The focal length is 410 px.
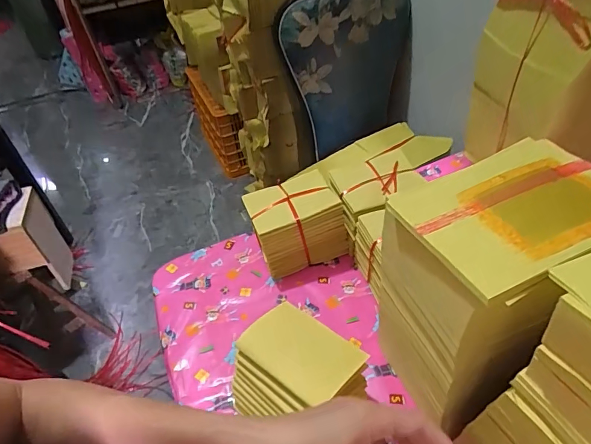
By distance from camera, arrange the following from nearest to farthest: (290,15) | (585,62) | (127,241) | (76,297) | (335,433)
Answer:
(335,433) → (585,62) → (290,15) → (76,297) → (127,241)

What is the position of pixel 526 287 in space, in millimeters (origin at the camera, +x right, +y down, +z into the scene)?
(203, 57, 357)

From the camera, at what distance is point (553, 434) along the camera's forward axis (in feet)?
1.166

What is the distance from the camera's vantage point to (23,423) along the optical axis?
32.1cm

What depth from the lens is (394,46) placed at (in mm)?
1301

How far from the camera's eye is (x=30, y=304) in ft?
5.147

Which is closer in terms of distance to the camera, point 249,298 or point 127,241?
point 249,298

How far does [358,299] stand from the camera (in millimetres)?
743

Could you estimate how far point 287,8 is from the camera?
1097mm

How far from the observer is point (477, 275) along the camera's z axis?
365 millimetres

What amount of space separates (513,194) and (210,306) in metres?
0.540

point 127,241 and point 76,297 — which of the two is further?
point 127,241

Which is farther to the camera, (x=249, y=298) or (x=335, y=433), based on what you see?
(x=249, y=298)

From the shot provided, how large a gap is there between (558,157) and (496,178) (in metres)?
0.088

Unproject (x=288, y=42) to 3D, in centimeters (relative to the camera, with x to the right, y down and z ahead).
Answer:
(-2.0, -52.3, 118.4)

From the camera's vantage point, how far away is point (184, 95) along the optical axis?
2.598m

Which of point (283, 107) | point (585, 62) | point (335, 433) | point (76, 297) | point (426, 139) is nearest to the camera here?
point (335, 433)

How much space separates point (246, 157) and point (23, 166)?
95.1 centimetres

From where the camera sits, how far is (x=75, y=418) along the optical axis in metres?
0.322

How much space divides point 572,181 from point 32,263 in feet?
4.391

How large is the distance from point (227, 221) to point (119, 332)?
26.86 inches

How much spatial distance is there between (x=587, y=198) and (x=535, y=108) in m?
0.389

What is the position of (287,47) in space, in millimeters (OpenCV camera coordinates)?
(-22, -515, 1202)
